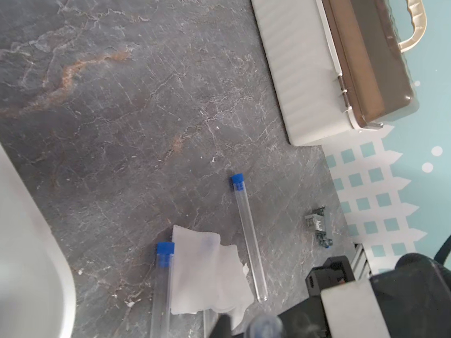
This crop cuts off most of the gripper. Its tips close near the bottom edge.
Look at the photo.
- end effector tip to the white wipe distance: 20 centimetres
